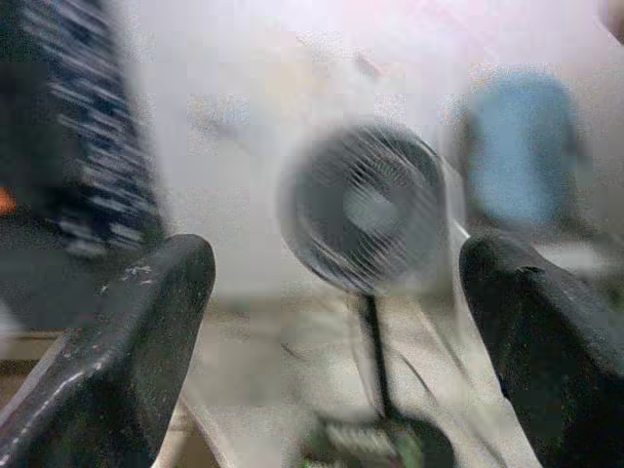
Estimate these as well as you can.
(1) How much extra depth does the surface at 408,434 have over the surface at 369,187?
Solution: About 210 millimeters
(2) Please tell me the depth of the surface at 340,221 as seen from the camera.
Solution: About 596 millimeters
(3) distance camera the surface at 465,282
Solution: About 100 millimeters
